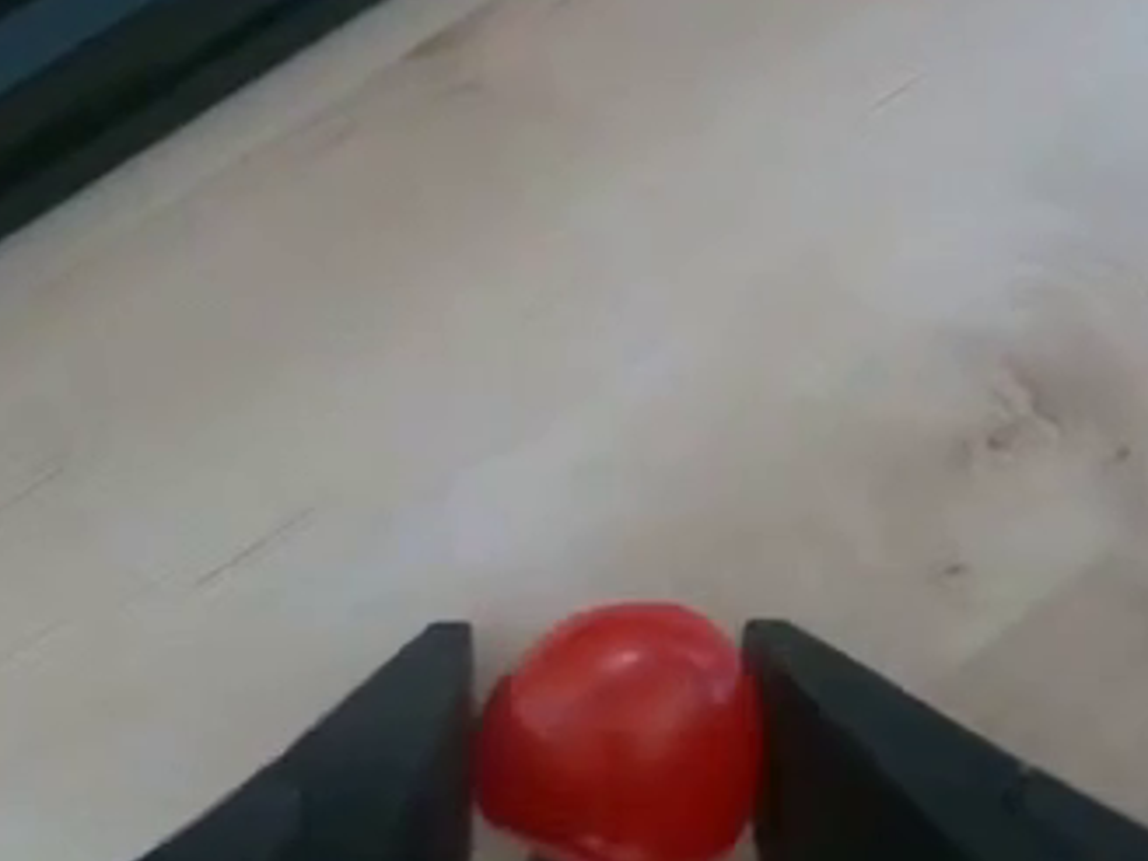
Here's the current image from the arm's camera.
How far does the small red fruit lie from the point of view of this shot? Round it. 9 cm
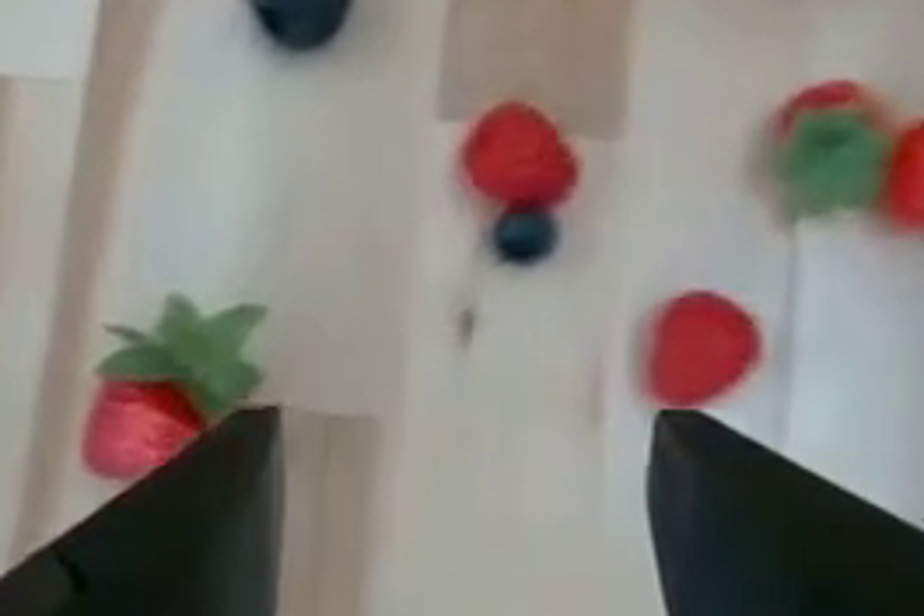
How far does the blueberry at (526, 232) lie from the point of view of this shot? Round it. 26 cm
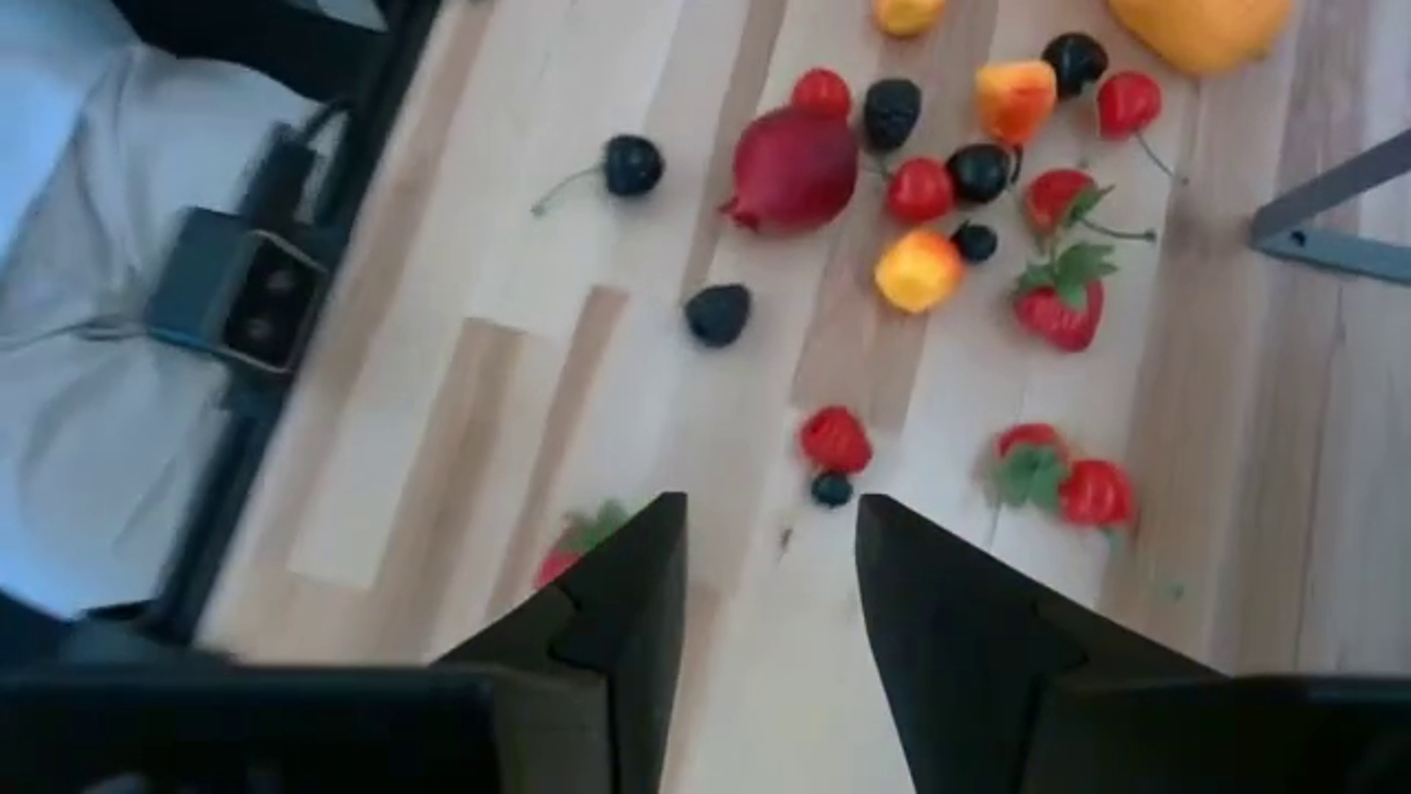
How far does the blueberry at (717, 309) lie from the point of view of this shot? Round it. 27 cm
